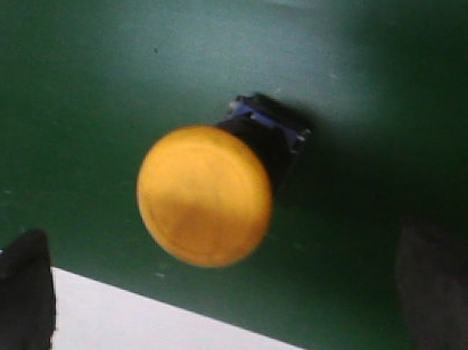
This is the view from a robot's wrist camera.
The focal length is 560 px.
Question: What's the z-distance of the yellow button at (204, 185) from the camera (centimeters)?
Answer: Approximately 14.4 cm.

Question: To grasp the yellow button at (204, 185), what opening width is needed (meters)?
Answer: I'd put it at 0.037 m.

